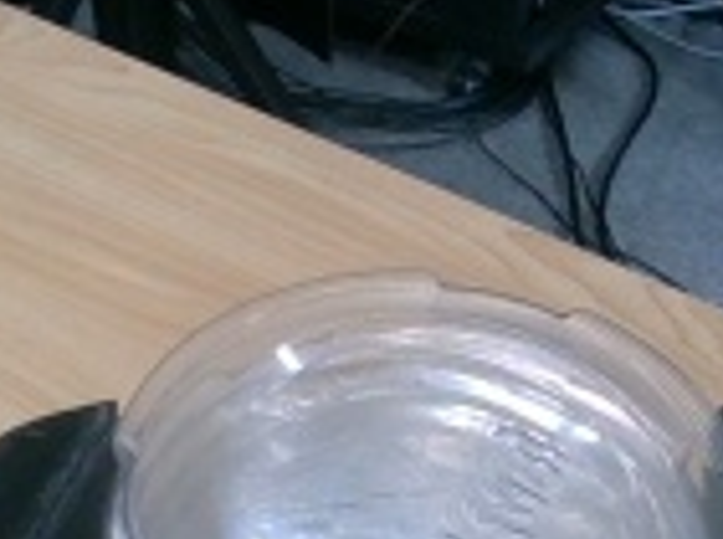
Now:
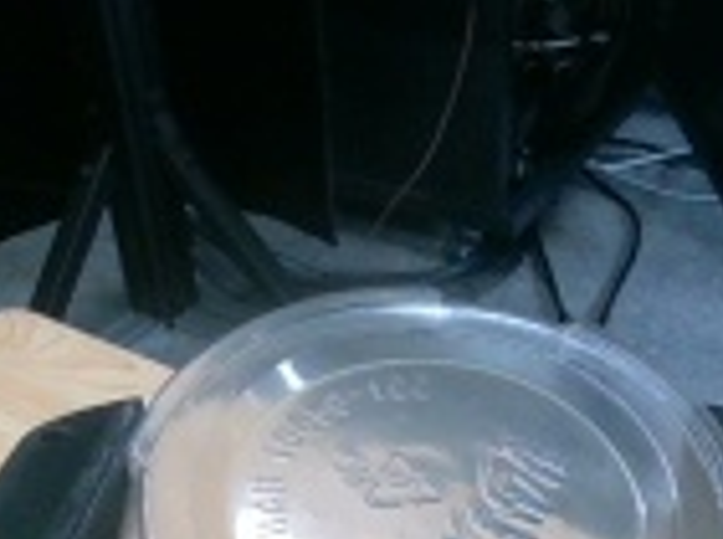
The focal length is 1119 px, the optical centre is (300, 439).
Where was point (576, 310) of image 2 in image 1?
[585, 160]
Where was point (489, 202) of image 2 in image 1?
[505, 33]
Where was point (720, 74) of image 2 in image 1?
out of view
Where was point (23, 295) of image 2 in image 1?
out of view
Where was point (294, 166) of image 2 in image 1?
out of view
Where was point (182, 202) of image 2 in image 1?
out of view
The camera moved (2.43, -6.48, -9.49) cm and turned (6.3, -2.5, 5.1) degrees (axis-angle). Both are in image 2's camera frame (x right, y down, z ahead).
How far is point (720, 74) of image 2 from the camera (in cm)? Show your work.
In image 1: out of view, so can't triangulate
Depth ≈ 164.3 cm
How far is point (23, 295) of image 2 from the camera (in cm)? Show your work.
In image 1: out of view, so can't triangulate
Depth ≈ 167.2 cm
